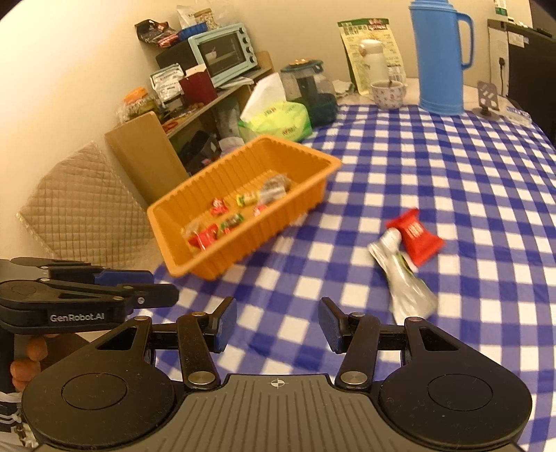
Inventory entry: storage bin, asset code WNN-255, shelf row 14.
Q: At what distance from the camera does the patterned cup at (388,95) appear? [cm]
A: 53.2
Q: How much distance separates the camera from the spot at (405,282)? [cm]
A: 24.7
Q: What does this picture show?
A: A table with a blue and white checkered cover holds an orange bin of small items, a few loose packets and some kitchenware, with a black game controller in the foreground.
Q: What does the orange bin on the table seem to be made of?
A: Plastic
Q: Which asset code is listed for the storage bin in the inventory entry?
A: WNN-255
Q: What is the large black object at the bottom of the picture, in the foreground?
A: It is a game controller with two thumbsticks.
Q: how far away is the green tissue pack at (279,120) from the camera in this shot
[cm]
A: 51.2
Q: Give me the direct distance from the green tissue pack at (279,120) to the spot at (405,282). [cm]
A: 41.9
